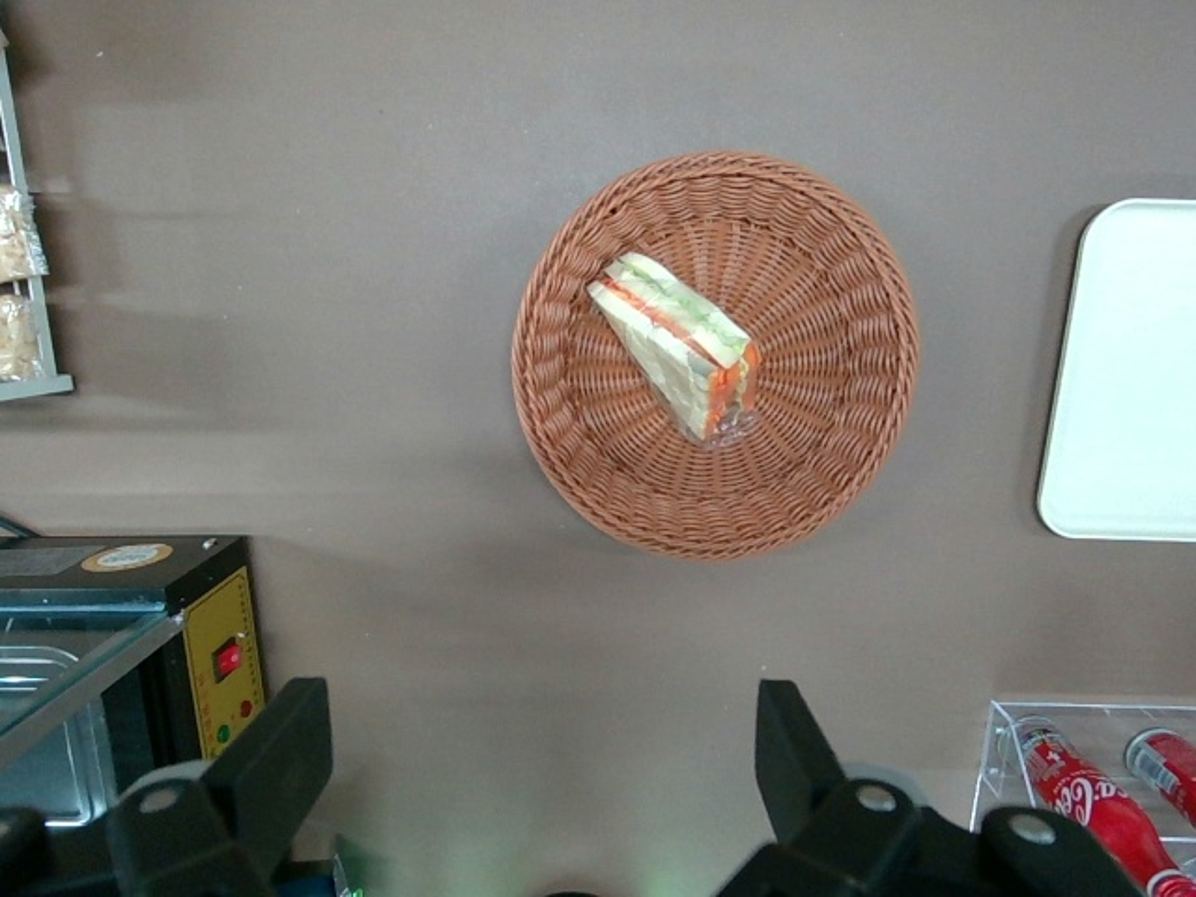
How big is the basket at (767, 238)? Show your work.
Real size: about 29.2 cm
Edge pixels: (569, 501), (861, 209)
Size in the image = sqrt((861 - 569)^2 + (501 - 209)^2) = 413 px
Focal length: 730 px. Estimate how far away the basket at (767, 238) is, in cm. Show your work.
Depth = focal length * real size / size in the image = 730 * 29.2 / 413 = 51.6 cm
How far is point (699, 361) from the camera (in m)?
0.452
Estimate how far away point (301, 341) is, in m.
0.581
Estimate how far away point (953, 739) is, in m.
0.644
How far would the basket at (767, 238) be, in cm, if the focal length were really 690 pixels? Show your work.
Depth = focal length * real size / size in the image = 690 * 29.2 / 413 = 48.8 cm
